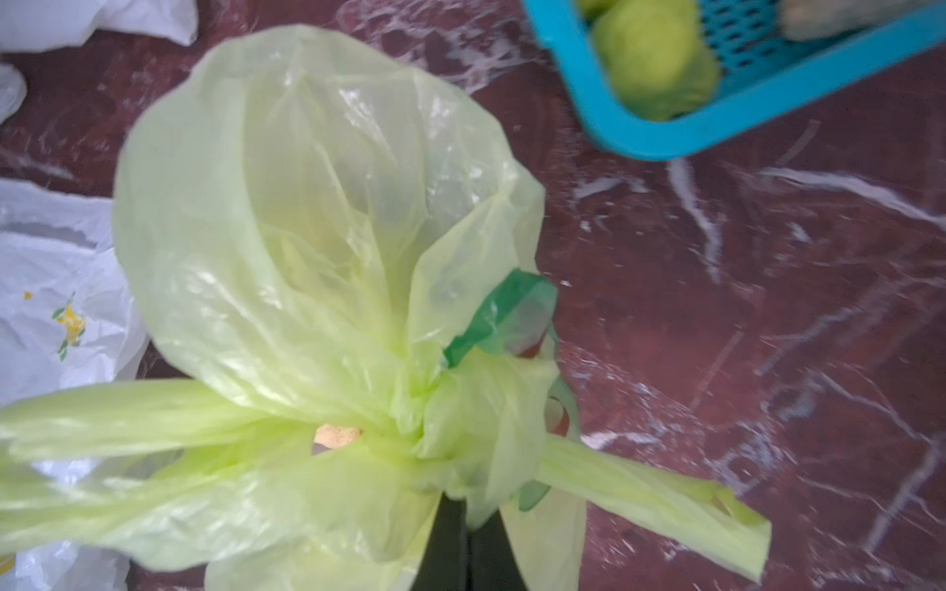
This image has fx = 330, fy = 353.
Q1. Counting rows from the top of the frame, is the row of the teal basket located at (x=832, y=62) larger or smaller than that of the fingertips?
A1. smaller

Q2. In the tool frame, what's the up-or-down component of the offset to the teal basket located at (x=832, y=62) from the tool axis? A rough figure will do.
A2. up 104 millimetres

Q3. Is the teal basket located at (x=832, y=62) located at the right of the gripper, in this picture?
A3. yes

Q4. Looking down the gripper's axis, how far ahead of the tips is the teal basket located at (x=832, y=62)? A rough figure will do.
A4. 87 millimetres

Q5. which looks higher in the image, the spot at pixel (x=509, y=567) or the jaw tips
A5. the jaw tips

